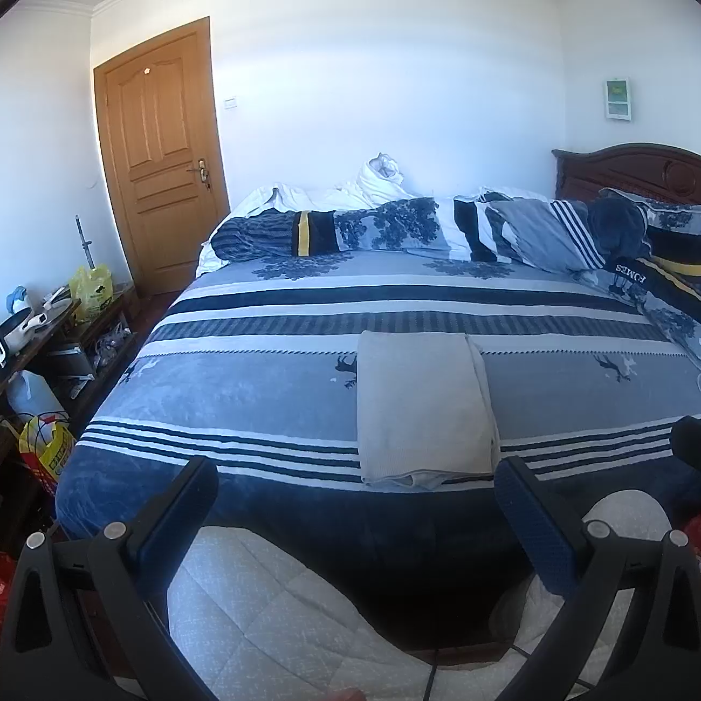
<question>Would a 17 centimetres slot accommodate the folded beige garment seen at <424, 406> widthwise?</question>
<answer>No.</answer>
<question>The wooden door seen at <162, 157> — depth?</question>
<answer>Its depth is about 168.5 centimetres.</answer>
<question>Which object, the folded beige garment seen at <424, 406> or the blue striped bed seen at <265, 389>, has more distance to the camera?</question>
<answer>The blue striped bed is deeper.</answer>
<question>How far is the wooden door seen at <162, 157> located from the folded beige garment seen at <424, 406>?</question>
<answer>Estimated: 239.0 centimetres.</answer>
